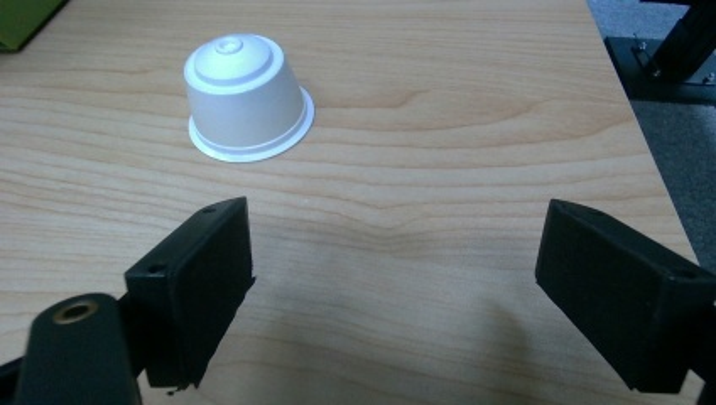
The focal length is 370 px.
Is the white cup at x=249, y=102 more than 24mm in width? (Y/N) Y
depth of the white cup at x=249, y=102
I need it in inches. The white cup at x=249, y=102 sits 5.2in from the camera.
